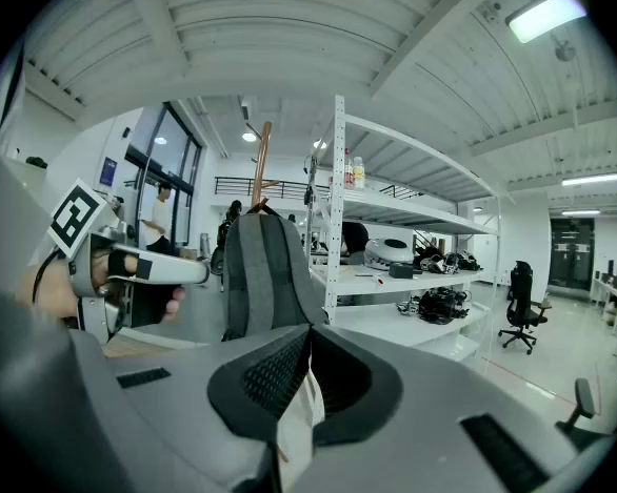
(1) farther from camera: the backpack at [264, 278] or the coat rack at [261, 162]?
Solution: The coat rack.
(2) Find the distance between the surface at [307, 166] and the camera.
Solution: Around 121.8 cm.
(3) In this picture, how far from the camera is the surface at [240, 279]?
Solution: Around 43.7 cm.
(4) From where this photo was taken, how far away is the surface at [267, 269]?
Solution: Around 45.6 cm.
(5) How far is the surface at [449, 295] from where the picture was taken?
Solution: Around 121.2 cm.
(6) Is the surface at [412, 308] at a shallower depth than the surface at [455, 196]? (yes/no)
Solution: Yes.
(7) Along the viewing direction, how far away is the surface at [391, 181]?
Solution: Around 139.6 cm.
